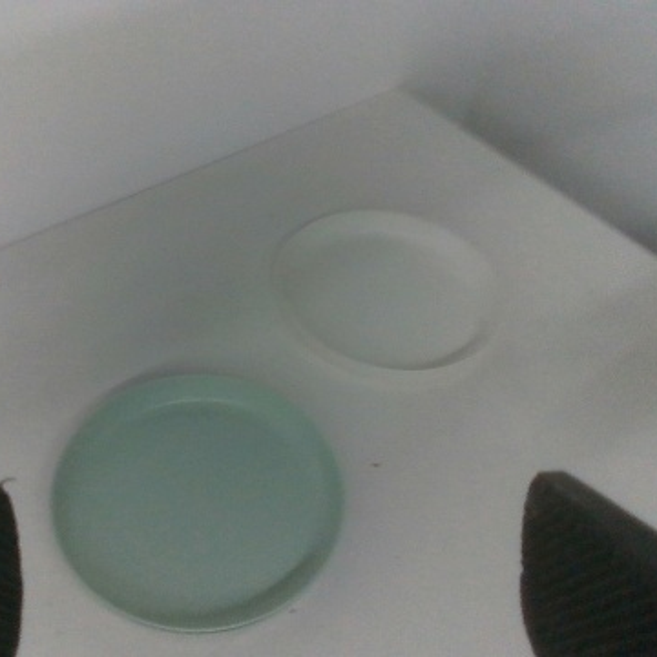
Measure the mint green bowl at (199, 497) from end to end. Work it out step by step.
Physical size ≈ 18.3 cm
Edges: (90, 416), (301, 585)
Apparent size = √((301 - 90)² + (585 - 416)²) = 270 px
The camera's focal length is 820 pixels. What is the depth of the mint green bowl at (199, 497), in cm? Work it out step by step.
Depth = focal length × physical size / apparent size = 820 × 18.3 / 270 = 55.6 cm
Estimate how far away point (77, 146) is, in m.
0.682
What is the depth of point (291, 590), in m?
0.500
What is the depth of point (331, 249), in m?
0.717
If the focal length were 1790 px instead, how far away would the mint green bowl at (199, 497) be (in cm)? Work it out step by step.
Depth = focal length × physical size / apparent size = 1790 × 18.3 / 270 = 121.3 cm
